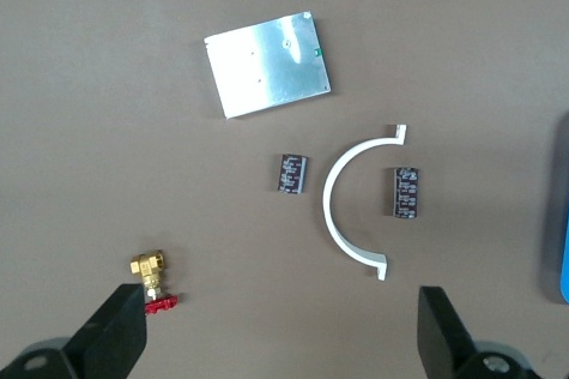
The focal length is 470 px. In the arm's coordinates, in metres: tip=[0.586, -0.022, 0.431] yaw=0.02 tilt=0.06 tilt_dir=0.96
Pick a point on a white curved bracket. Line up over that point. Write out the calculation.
White curved bracket: at (367, 257)
Going straight down, the gripper lands at: (292, 172)
Gap right in the image ≈ 0.093 m
Gap up in the image ≈ -0.112 m
Image right, in the arm's axes = (cos(yaw), sin(yaw)) = (cos(0.02), sin(0.02)) = (1.000, 0.020)
Image up, in the arm's axes = (-sin(yaw), cos(yaw)) = (-0.020, 1.000)
Move = gap right × image right + gap up × image up = 0.093 × (1.000, 0.020) + (-0.112) × (-0.020, 1.000) = (0.095, -0.110) m
Target = tip + move = (0.586, -0.022) + (0.095, -0.110) = (0.681, -0.132) m
Distance to move = √(0.095² + (-0.110)²) = 0.145 m
Lined up already (within 0.02 m)? 0.145 ≥ 0.02, so no
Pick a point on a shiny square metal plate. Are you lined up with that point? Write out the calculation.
Shiny square metal plate: at (267, 65)
Going straight down, the gripper lands at: (292, 172)
Gap right in the image ≈ -0.026 m
Gap up in the image ≈ 0.130 m
Image right, in the arm's axes = (cos(yaw), sin(yaw)) = (cos(0.02), sin(0.02)) = (1.000, 0.020)
Image up, in the arm's axes = (-sin(yaw), cos(yaw)) = (-0.020, 1.000)
Move = gap right × image right + gap up × image up = -0.026 × (1.000, 0.020) + 0.130 × (-0.020, 1.000) = (-0.029, 0.129) m
Target = tip + move = (0.586, -0.022) + (-0.029, 0.129) = (0.557, 0.107) m
Distance to move = √((-0.029)² + 0.129²) = 0.132 m
Lined up (within 0.02 m)? 0.132 ≥ 0.02, so no
